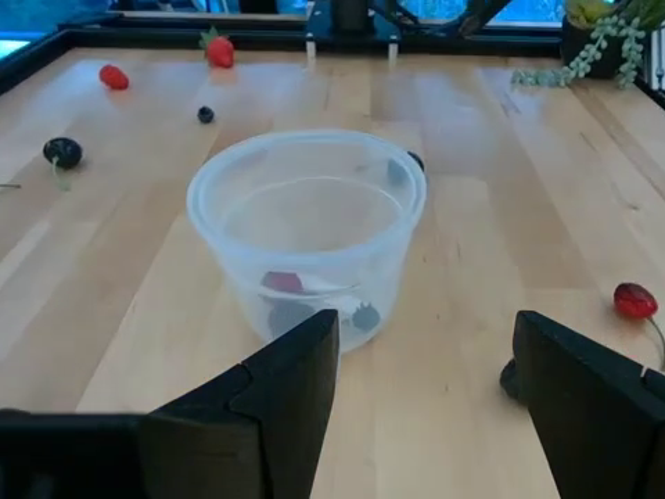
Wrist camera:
So is the red berry @ [284, 282] left of the fingers, or right of them?
=> left
What's the distance to the red berry @ [284, 282] from the camera position? Use cm.
=> 17.6
